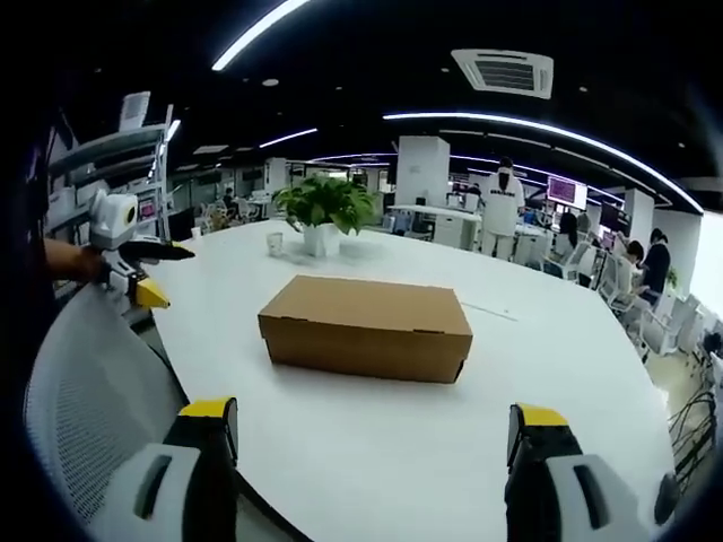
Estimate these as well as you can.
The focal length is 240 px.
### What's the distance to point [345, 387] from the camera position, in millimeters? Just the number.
313

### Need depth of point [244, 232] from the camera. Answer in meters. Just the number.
1.395

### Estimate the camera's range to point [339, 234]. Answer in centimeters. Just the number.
89.6

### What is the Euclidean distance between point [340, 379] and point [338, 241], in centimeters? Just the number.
67.2

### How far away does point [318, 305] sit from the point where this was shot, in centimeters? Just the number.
34.2

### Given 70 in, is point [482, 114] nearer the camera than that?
no

